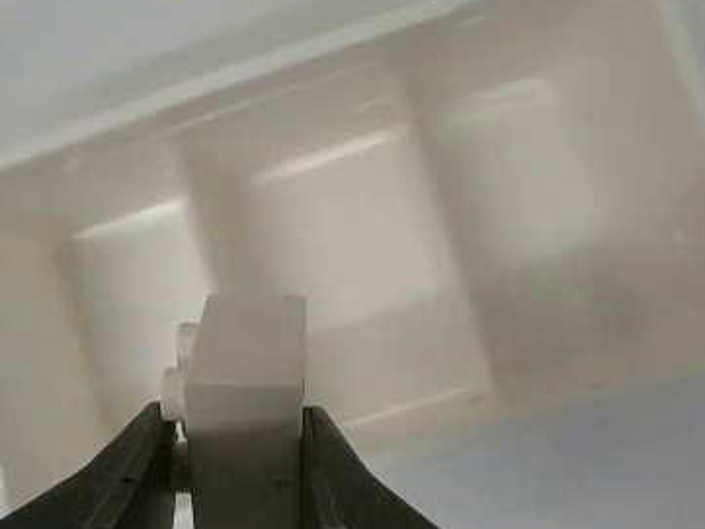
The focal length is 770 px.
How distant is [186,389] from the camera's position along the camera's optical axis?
0.12 m

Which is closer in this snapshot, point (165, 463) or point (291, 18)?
point (165, 463)

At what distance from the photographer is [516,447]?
33.5 centimetres

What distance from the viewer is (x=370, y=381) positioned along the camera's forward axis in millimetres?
336

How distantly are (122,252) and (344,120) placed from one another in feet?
0.39

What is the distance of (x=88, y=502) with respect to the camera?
0.09 meters

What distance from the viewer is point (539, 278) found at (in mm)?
343

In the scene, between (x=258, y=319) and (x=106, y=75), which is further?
(x=106, y=75)

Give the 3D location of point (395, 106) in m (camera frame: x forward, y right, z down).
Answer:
(0.333, 0.017, -0.066)

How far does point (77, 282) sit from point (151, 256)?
37 mm

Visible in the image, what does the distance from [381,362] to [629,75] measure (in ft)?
0.48

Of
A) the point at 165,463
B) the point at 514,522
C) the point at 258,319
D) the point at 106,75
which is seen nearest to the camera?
the point at 165,463

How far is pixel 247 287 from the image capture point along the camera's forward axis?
342mm

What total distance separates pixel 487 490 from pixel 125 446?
0.816 feet

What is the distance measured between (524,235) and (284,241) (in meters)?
0.10

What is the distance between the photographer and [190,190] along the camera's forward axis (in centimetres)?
34.3

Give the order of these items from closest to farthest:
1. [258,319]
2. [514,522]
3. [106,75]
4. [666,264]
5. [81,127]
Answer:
[258,319], [81,127], [666,264], [514,522], [106,75]

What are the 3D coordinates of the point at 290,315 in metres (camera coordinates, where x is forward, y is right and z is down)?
(0.150, -0.012, 0.010)

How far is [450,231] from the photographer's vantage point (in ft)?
1.13

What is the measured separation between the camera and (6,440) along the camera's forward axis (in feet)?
0.86

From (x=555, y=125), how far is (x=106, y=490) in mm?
291

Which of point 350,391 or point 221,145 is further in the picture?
point 350,391

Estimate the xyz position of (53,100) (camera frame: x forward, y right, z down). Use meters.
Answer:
(0.358, -0.142, -0.078)
